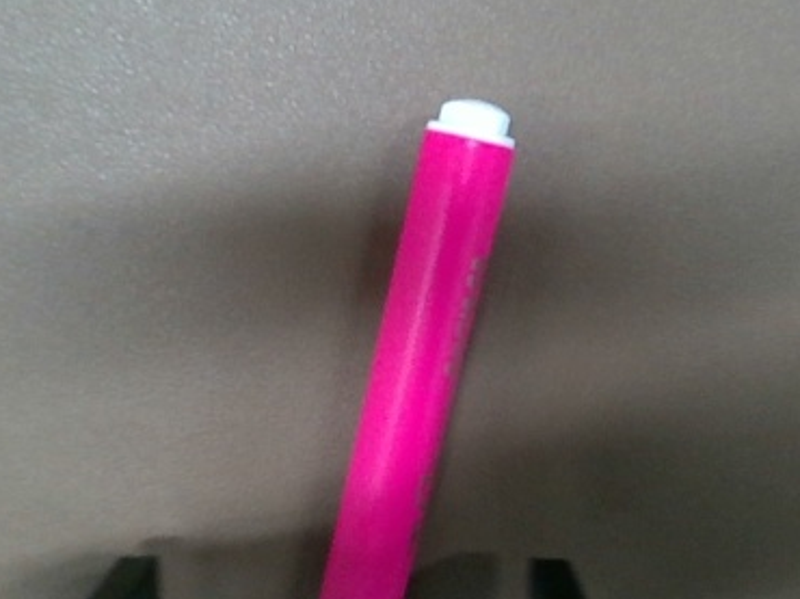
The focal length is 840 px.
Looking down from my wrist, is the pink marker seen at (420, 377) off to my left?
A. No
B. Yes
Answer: A. No
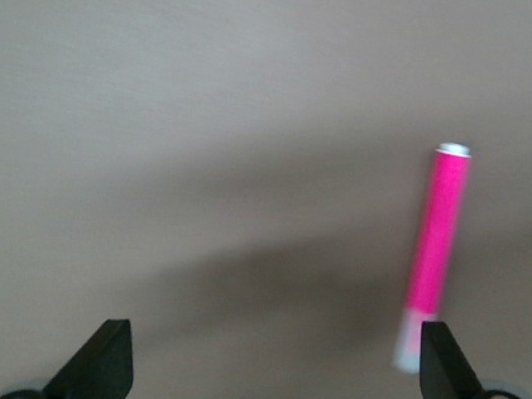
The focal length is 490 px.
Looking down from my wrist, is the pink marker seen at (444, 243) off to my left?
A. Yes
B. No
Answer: B. No
